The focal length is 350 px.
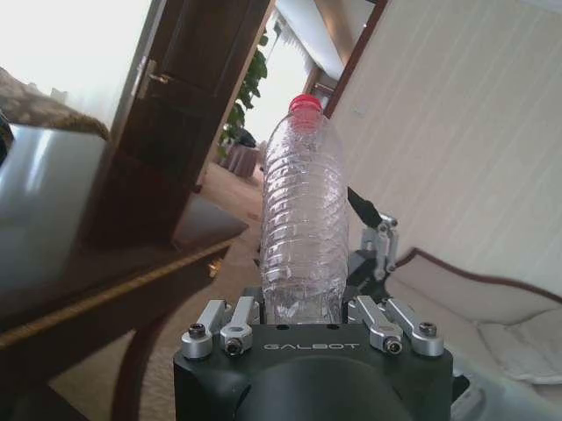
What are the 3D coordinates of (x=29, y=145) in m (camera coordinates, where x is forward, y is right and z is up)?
(0.630, -0.465, 0.128)

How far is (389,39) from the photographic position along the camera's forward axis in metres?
2.284

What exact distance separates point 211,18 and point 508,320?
2743 millimetres

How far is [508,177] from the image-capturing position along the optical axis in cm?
214.3

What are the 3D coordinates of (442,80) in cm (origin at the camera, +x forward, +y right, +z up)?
(220.6, 102.9, 86.4)

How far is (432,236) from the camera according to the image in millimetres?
2338

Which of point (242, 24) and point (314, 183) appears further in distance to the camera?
point (242, 24)

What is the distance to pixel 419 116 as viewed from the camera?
2278 millimetres

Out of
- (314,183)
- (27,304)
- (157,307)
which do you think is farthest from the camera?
(157,307)

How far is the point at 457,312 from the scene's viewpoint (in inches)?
91.63

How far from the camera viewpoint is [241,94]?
11.756 feet

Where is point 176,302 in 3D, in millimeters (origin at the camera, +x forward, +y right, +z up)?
(636, -194, -162)

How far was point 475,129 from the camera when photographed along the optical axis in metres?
2.175

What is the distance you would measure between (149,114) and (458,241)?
85.88 inches

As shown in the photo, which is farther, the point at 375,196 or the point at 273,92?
the point at 273,92

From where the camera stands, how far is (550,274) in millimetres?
2132

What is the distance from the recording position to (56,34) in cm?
243.3

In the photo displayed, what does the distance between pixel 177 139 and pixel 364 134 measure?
1333 millimetres

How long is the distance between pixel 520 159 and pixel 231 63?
6.703ft

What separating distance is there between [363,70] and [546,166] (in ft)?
4.232

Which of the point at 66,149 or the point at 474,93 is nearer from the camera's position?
the point at 66,149

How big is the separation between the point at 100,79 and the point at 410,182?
6.930 feet

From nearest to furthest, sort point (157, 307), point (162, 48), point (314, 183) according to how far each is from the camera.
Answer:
point (314, 183) < point (157, 307) < point (162, 48)
